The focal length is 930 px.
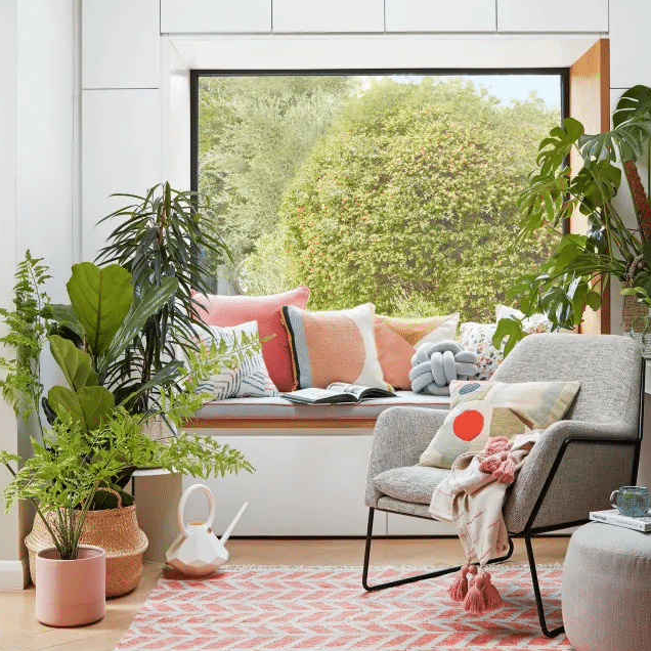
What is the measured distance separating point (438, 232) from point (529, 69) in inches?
37.5

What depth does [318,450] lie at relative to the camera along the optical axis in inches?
157

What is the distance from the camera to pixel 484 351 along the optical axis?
4430 mm

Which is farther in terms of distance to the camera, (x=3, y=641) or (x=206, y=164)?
(x=206, y=164)

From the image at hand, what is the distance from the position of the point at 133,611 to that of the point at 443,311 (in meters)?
2.46

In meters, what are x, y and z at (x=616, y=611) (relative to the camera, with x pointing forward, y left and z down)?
(2.45, -0.77, 0.76)

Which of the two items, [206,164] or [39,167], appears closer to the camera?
[39,167]

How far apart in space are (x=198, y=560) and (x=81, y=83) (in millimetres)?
2175

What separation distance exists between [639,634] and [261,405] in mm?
1993

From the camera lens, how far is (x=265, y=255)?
195 inches

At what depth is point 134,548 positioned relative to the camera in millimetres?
3296

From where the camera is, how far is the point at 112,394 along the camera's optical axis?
3.08 meters

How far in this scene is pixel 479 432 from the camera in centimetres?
320

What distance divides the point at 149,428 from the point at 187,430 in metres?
0.41

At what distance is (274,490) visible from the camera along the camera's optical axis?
4000 mm

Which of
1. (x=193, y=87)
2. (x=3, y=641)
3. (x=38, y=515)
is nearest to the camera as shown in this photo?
(x=3, y=641)

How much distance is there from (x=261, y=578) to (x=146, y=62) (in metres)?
2.30

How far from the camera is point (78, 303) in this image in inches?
126

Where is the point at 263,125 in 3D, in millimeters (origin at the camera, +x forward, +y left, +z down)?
(4958, 328, -1061)

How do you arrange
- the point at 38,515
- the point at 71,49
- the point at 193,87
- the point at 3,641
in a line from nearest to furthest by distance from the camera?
the point at 3,641 → the point at 38,515 → the point at 71,49 → the point at 193,87

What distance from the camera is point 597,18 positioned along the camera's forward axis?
412 centimetres

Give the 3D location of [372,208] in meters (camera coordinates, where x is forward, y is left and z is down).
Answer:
(5.01, -0.25, -0.63)

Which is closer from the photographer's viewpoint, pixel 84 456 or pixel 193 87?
pixel 84 456
